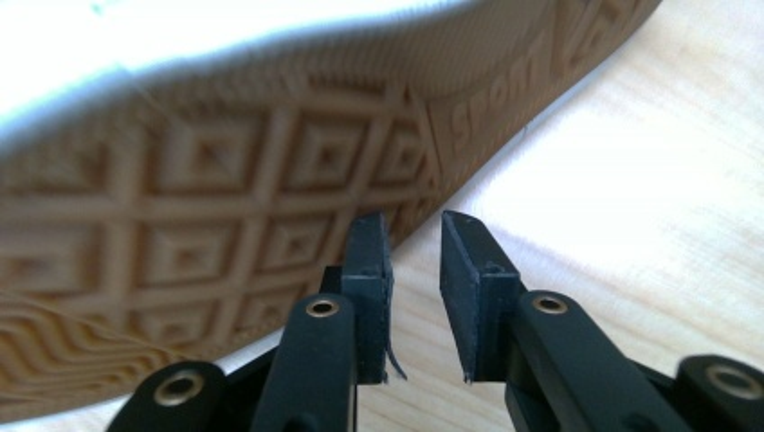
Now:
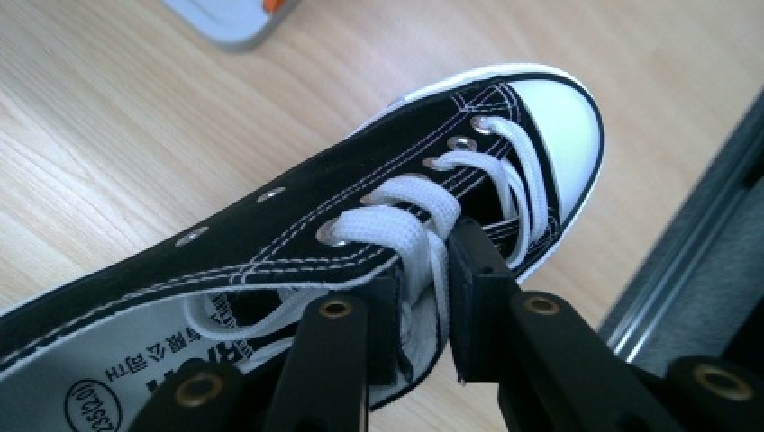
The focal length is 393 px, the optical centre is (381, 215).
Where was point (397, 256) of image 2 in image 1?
moved
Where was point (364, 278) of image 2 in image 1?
moved
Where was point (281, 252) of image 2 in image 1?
moved
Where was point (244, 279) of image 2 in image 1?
moved
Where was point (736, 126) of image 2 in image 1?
out of view
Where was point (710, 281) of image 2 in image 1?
out of view
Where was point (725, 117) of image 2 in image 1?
out of view
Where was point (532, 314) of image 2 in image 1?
on the gripper
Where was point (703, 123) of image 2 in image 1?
out of view
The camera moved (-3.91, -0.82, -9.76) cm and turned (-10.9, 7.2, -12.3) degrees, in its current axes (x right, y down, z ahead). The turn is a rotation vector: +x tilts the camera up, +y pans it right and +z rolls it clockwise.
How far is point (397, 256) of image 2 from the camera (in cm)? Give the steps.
Same point in image 1: it moved, so can't triangulate
Depth: about 8.5 cm
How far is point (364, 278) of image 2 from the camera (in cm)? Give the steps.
Same point in image 1: it moved, so can't triangulate
Depth: about 8.1 cm
